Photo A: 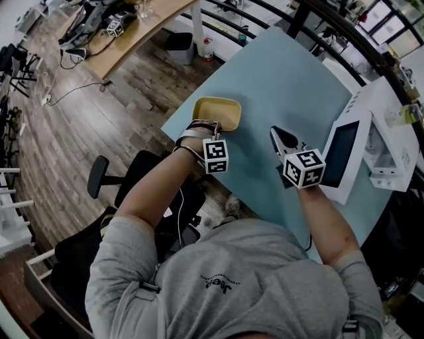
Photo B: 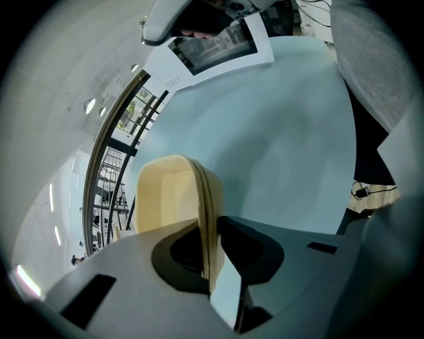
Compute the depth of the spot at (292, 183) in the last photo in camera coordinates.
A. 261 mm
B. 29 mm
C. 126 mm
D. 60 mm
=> C
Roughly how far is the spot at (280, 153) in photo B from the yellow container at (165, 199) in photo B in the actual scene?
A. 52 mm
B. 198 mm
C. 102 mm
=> B
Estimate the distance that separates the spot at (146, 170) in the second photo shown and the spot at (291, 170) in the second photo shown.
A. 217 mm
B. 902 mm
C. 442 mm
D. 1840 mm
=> A
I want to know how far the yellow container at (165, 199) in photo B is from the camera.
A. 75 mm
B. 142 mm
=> B
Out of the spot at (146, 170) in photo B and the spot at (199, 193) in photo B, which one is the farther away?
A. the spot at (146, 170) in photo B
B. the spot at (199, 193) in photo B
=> A
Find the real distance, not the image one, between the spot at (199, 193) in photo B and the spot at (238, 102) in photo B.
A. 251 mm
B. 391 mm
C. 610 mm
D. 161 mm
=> A
